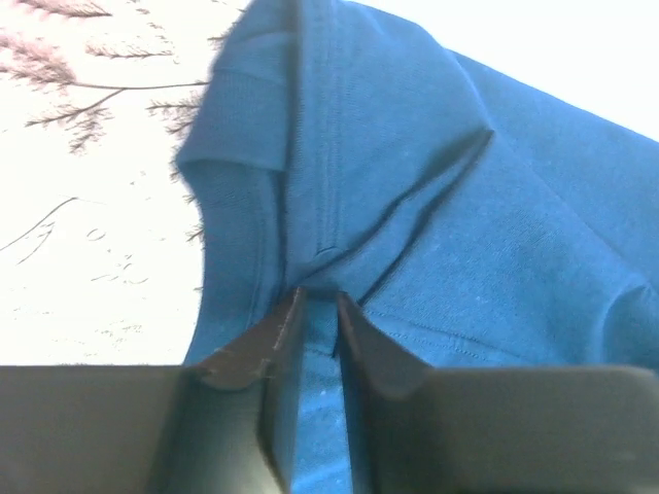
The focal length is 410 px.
Question: Forward gap along the tool axis between gripper tips and the navy cloth @ (357,160) (centimetres)?
Answer: Still 2.5 centimetres.

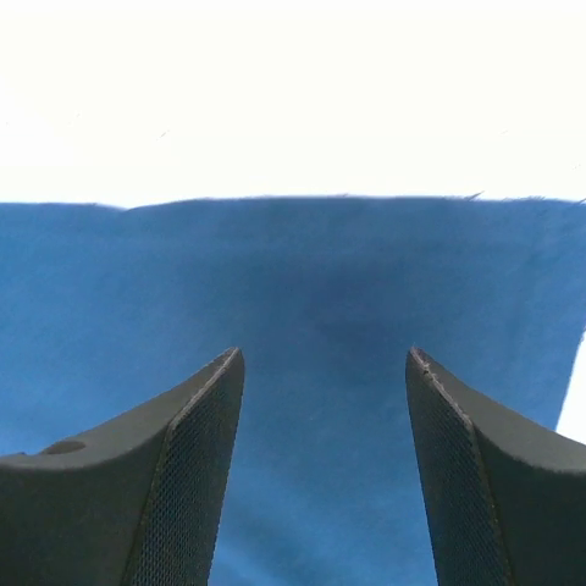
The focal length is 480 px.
Question: Forward gap along the tool axis between gripper tips and the navy cloth @ (76,310) (centimetres)?
Answer: Still 3.2 centimetres.

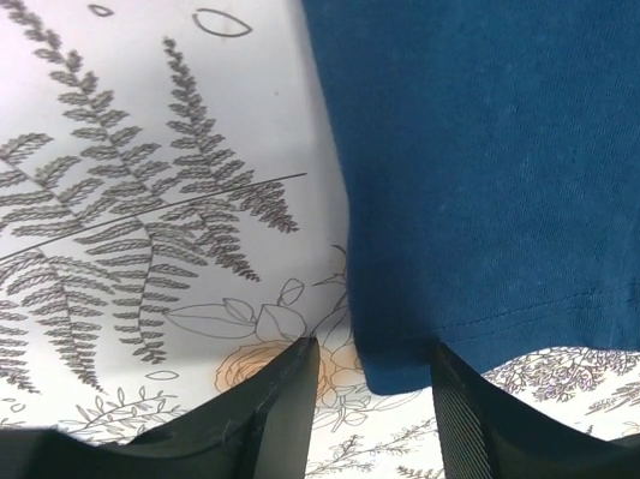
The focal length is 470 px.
Question: Forward gap along the tool axis between gripper tips and the navy cloth @ (554,161) (centimetres)?
Answer: Still 1.5 centimetres.

